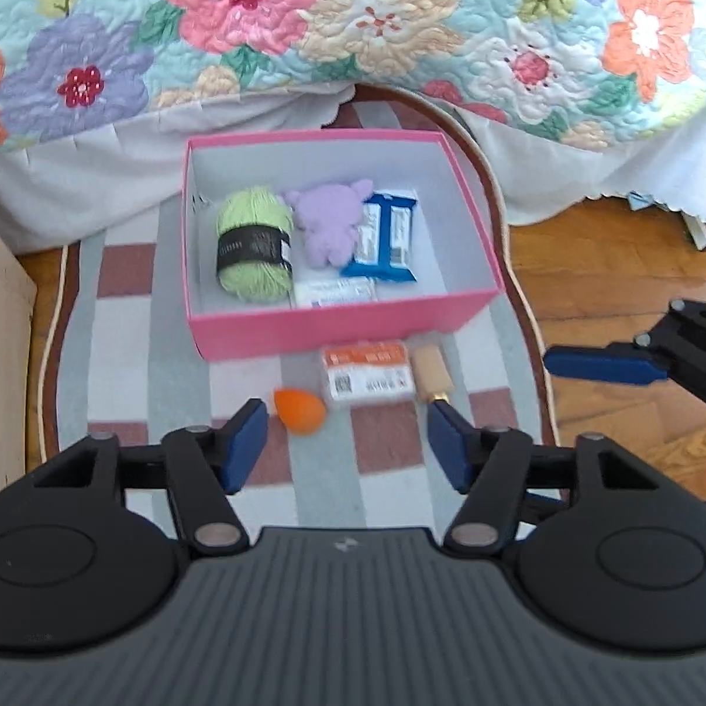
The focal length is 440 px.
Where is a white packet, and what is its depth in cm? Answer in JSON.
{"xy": [337, 292], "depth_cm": 45.0}
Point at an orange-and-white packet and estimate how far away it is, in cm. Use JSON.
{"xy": [366, 377], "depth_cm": 40.8}
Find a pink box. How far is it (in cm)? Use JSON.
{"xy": [340, 320], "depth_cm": 37.3}
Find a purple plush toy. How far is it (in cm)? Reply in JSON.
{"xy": [328, 227], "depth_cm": 46.7}
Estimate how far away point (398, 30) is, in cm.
35.0
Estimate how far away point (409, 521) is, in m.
0.38
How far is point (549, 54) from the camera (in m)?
0.34
